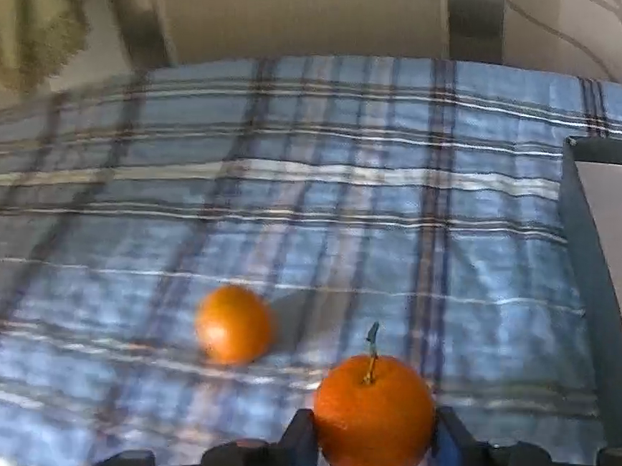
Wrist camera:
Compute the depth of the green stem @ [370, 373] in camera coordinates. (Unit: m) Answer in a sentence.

The green stem @ [370, 373] is at a depth of 0.136 meters.

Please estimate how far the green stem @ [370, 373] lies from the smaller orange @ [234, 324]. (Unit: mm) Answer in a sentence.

Between the green stem @ [370, 373] and the smaller orange @ [234, 324], the distance is 90 millimeters.

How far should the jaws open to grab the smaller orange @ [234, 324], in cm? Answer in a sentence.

A grasp on the smaller orange @ [234, 324] requires a jaw opening of about 3.2 centimeters.

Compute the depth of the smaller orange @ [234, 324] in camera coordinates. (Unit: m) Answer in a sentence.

From the lens, the smaller orange @ [234, 324] is about 0.207 meters away.

